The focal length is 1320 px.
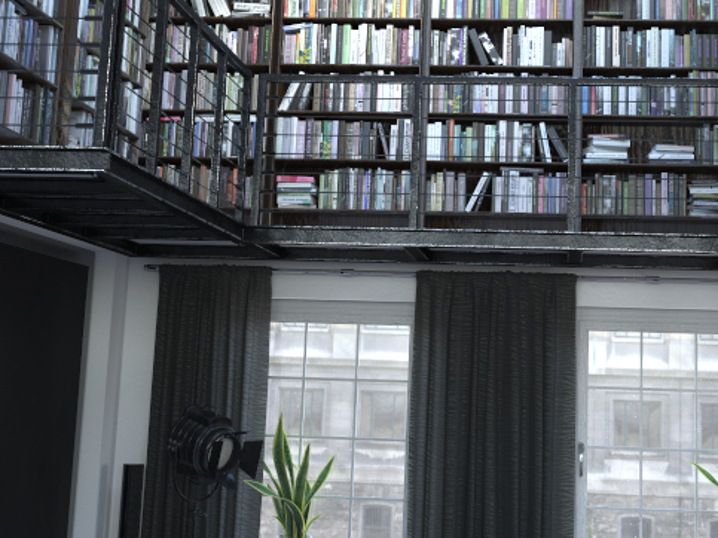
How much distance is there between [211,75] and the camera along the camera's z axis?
7897 millimetres

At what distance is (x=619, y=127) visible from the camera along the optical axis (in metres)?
7.75

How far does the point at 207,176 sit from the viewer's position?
784 centimetres

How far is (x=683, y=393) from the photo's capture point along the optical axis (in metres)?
7.70

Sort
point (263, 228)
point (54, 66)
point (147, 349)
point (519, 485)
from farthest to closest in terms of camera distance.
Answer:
point (147, 349) > point (519, 485) > point (263, 228) > point (54, 66)

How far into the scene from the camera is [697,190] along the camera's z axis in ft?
24.3

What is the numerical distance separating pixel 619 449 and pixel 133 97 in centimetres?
343

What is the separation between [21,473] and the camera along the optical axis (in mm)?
6977

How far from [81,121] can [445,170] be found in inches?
85.5

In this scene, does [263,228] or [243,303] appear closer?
[263,228]

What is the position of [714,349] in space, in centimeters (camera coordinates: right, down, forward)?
(209, 48, 770)

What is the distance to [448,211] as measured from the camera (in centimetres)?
757

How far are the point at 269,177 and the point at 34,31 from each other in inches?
89.0

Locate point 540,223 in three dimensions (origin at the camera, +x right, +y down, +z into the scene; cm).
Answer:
(108, -27, 777)

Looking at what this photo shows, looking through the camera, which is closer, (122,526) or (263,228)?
(263,228)

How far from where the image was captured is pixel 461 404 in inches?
302

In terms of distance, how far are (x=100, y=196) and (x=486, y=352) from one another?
103 inches

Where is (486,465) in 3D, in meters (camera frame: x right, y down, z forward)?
(0.73, 1.11, 7.56)

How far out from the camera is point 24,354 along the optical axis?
6.93 metres

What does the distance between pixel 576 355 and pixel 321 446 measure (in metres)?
1.61

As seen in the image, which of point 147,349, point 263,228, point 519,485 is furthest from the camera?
point 147,349

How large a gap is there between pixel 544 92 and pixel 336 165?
1317mm
